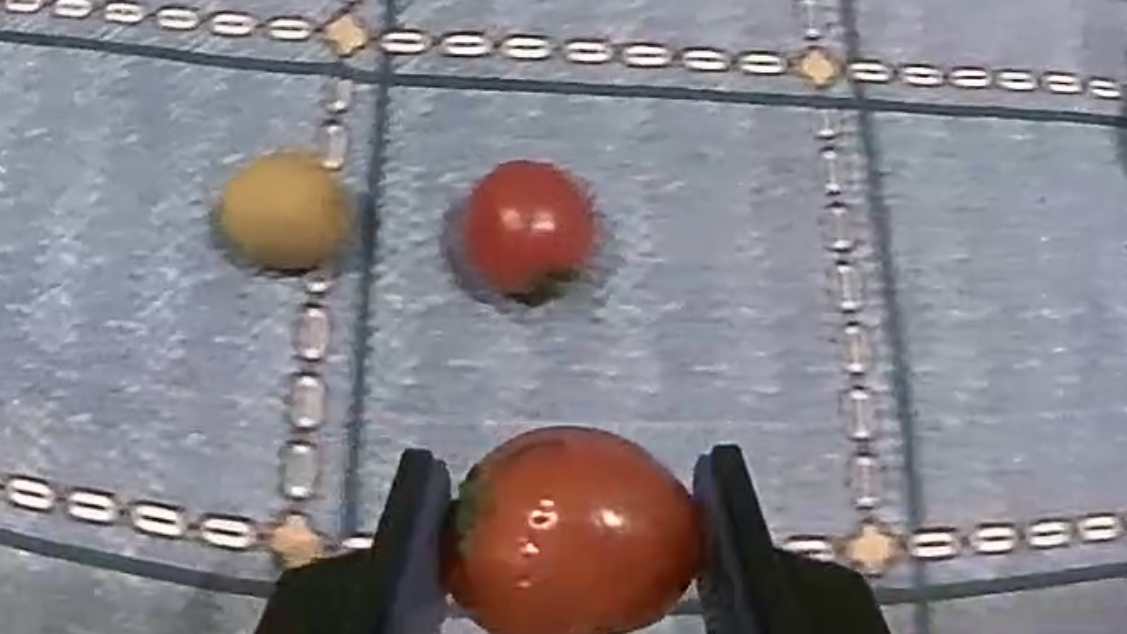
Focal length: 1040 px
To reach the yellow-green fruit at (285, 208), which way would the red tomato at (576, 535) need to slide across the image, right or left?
left

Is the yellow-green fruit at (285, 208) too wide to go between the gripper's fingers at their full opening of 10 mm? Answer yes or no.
Yes

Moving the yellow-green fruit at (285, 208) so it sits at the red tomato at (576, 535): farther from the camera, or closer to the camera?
closer

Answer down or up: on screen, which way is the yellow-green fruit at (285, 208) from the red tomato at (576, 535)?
up

